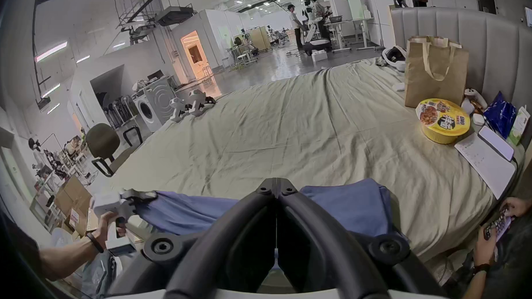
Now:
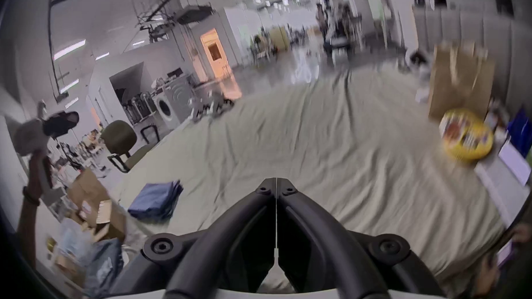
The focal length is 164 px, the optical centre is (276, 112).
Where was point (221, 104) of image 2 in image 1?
[203, 103]
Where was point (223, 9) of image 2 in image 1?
[204, 11]
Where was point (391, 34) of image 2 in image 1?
[370, 35]
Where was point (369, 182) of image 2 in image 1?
[350, 164]
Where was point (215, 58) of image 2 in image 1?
[195, 60]
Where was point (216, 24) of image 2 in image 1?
[196, 26]
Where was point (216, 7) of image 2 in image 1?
[198, 9]
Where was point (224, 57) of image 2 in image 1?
[205, 59]
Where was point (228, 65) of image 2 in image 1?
[209, 67]
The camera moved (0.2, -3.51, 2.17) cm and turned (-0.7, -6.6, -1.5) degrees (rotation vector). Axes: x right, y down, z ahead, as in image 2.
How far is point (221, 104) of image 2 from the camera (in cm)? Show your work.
Same point in image 1: (203, 103)
Lens distortion: small
With the camera's turn undone = (203, 103) rotated by (0.7, 6.6, 1.5) degrees = (225, 100)
Parallax in x = 225 - 221 = 4 px, too small to triangulate
Depth ~ 120.9 cm
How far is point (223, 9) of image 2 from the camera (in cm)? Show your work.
Same point in image 1: (204, 11)
Lens distortion: too large to triangulate
Depth ~ 630.6 cm
